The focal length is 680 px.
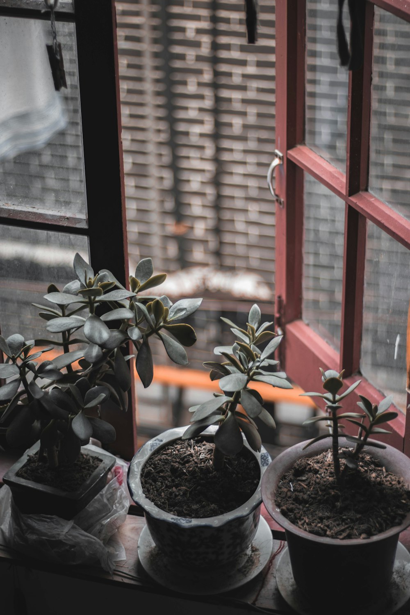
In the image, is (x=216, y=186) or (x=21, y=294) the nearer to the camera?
(x=21, y=294)

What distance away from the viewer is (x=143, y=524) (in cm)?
161

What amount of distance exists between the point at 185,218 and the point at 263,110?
2.59 feet

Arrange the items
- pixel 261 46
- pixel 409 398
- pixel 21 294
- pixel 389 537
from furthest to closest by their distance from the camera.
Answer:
1. pixel 261 46
2. pixel 21 294
3. pixel 409 398
4. pixel 389 537

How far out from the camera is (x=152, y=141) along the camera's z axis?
395 cm

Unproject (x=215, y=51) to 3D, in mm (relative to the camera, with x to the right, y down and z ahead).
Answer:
(59, -1387, 3672)

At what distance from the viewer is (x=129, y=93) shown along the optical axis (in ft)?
12.7

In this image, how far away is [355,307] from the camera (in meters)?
1.64

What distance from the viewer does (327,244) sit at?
1818 millimetres

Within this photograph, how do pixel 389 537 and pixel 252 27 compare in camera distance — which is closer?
pixel 389 537

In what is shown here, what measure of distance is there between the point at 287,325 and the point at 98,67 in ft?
3.14

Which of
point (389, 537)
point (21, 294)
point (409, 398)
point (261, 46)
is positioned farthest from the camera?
point (261, 46)

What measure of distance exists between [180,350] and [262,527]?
0.56m

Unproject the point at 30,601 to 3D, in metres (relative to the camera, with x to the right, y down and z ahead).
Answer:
(-0.45, 0.75, 1.73)

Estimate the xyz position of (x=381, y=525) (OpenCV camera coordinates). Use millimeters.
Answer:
(315, 389, 1208)

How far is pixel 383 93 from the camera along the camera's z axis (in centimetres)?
144

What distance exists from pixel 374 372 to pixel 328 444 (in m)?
0.31

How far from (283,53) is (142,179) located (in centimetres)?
234

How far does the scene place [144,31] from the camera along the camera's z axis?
374 centimetres

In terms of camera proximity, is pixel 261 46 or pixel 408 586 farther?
pixel 261 46

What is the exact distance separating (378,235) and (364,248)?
0.21 ft

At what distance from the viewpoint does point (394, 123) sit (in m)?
1.43

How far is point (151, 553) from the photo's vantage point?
1519 mm
